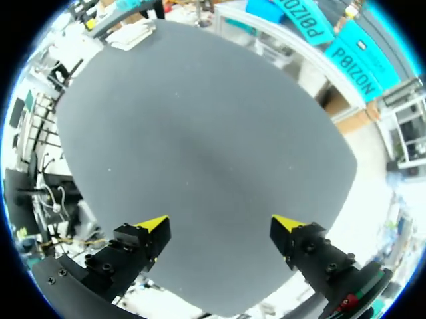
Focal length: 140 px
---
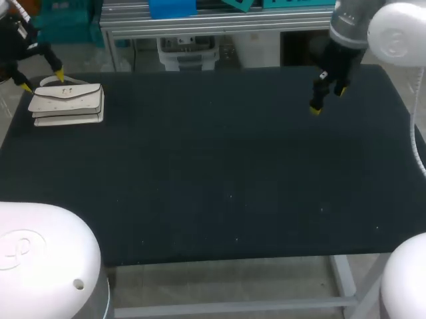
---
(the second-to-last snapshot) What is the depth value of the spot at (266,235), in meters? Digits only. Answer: 0.281
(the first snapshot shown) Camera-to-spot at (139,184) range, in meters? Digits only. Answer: 0.278
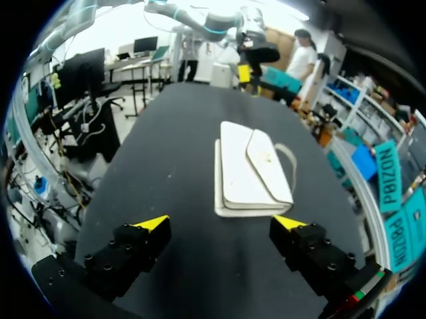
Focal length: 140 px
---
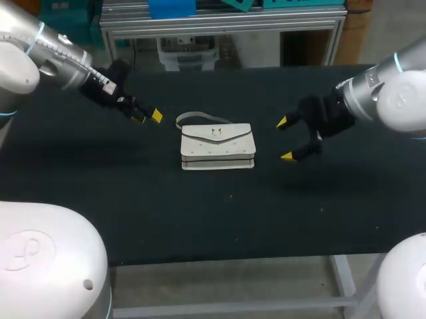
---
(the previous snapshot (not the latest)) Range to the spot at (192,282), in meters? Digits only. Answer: 0.148
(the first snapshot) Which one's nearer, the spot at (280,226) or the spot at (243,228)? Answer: spot at (280,226)
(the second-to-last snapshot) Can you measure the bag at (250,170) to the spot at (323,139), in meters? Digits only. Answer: 2.240
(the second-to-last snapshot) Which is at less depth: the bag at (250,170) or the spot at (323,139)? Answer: bag at (250,170)
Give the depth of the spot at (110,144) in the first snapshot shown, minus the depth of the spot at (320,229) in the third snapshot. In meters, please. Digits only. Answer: 0.218
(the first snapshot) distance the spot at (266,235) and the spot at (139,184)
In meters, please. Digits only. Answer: 0.307
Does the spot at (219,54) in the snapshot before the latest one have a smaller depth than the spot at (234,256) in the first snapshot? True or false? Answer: False.
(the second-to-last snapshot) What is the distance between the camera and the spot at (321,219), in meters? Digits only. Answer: 0.257
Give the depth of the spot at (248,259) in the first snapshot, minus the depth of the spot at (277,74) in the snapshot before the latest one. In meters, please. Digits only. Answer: -0.848
